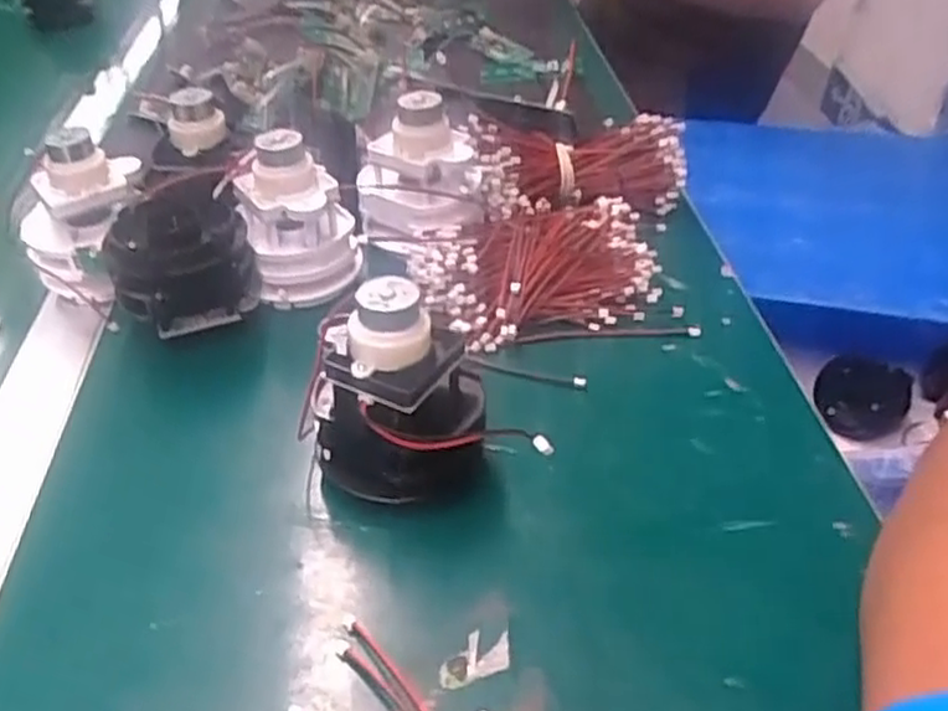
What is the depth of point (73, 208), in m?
0.433
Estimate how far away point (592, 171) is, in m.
0.487
